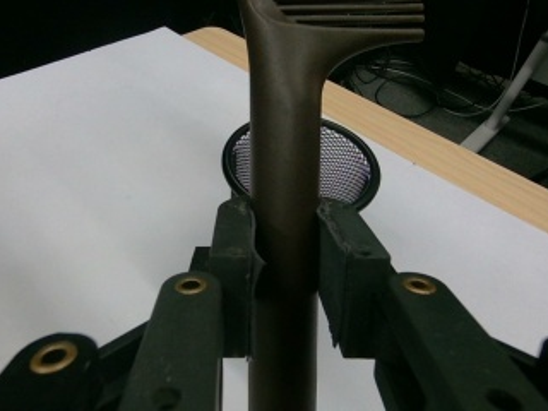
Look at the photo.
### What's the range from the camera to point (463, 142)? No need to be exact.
147 cm

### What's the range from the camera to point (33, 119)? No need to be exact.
36 cm

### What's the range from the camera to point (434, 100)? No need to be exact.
172 cm

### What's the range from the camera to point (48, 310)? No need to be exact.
24 cm

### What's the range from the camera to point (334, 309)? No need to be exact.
8 cm

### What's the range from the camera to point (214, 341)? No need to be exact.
5 cm

